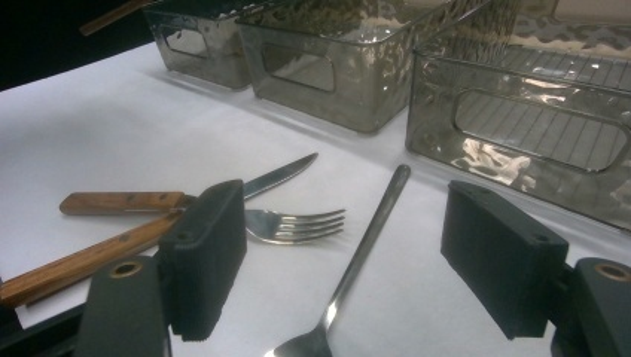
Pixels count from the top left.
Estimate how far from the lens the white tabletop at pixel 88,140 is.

30.7 cm.

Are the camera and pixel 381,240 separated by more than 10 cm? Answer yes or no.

Yes.

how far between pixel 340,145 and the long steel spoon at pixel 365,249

10.5 cm.

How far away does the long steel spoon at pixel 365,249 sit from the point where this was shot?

18.7 cm.

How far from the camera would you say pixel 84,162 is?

28.1 cm.

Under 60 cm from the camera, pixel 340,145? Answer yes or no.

Yes.

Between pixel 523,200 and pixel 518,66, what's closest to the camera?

Pixel 523,200.

